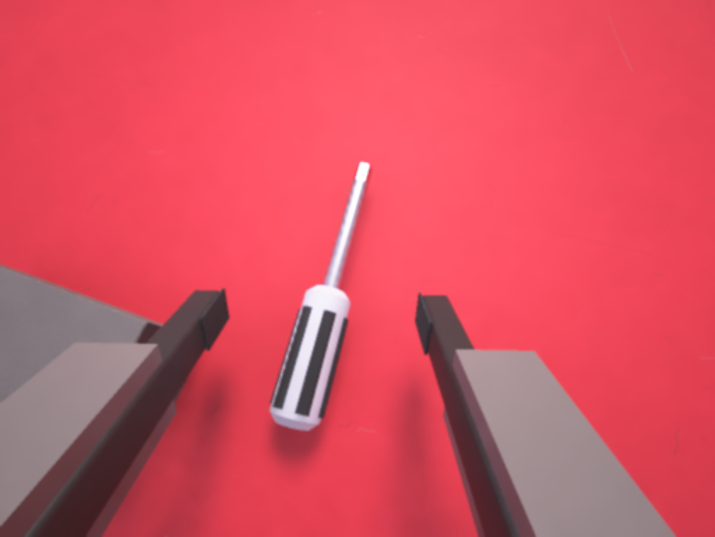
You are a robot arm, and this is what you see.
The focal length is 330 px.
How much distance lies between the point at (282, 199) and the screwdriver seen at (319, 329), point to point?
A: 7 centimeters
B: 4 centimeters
A
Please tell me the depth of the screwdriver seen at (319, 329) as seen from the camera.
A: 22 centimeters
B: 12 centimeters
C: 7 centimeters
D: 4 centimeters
B
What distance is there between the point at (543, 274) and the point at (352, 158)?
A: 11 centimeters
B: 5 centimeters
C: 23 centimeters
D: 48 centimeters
A
